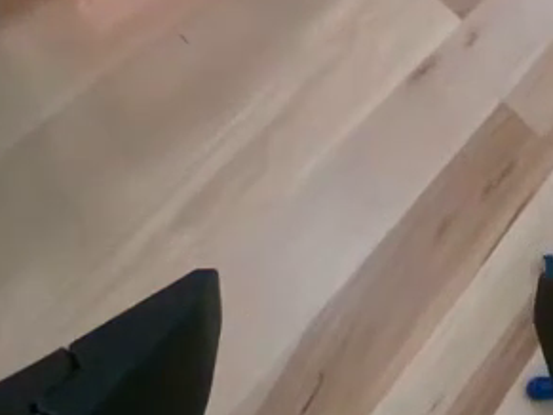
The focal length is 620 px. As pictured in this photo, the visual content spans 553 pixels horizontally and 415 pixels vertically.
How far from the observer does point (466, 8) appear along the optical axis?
325 mm

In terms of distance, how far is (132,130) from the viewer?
0.865 ft

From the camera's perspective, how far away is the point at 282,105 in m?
0.283

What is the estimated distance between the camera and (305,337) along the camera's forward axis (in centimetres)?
25.7

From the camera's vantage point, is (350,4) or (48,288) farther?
(350,4)

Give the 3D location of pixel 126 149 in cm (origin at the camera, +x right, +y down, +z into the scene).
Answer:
(-6.2, -2.4, 26.1)

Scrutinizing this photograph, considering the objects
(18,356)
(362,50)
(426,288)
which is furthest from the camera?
(362,50)

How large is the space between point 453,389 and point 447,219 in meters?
0.077

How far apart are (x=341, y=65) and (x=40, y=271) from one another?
0.162 meters

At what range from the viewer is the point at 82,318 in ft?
0.785

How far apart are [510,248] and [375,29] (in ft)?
0.419

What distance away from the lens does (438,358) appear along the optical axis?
268mm

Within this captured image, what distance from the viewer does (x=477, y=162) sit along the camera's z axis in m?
0.300

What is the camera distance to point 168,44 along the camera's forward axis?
27.8 centimetres

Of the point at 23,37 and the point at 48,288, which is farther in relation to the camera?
the point at 23,37

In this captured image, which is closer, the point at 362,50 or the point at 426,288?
the point at 426,288

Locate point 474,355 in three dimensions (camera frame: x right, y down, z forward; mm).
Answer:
(89, 66, 272)

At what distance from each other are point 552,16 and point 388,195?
15.7 cm

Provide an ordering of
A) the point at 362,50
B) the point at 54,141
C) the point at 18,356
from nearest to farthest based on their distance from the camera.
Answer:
the point at 18,356 < the point at 54,141 < the point at 362,50

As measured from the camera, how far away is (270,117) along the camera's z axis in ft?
0.920

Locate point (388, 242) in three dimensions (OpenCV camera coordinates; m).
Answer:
(0.051, 0.016, 0.277)

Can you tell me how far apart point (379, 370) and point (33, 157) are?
166mm

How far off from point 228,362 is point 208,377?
150mm
